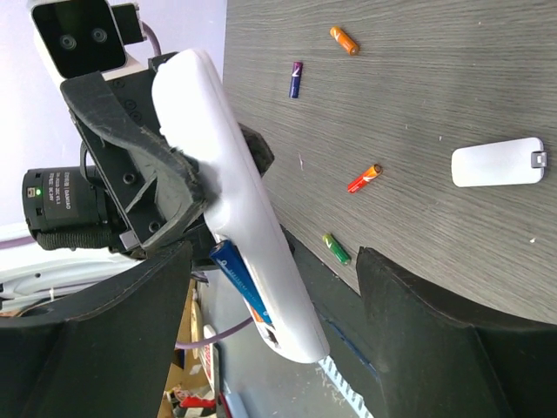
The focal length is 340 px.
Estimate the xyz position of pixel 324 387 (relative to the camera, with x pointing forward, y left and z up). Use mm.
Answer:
(417, -55, -220)

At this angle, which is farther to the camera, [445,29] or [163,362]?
[445,29]

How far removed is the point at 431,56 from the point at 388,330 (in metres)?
0.231

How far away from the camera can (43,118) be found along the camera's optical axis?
0.597 metres

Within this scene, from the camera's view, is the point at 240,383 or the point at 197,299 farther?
the point at 197,299

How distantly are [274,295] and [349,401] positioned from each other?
30.7cm

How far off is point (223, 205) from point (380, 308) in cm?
6.7

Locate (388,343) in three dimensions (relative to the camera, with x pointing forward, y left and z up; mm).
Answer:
(105, -34, -42)

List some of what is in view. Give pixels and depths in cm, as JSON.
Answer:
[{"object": "remote control", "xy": [228, 186], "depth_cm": 12.5}, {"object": "blue battery", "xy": [239, 274], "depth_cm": 14.1}]

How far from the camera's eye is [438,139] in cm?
25.8

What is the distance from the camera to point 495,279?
0.748 feet

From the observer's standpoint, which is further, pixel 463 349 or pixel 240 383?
pixel 240 383

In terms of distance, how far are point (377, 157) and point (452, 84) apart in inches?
3.50

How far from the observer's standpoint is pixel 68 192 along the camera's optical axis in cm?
24.0

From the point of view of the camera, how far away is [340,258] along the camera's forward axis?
0.359m

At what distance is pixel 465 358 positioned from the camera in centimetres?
6.2

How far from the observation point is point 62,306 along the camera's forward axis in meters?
0.077

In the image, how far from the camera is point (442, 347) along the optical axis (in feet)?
0.233
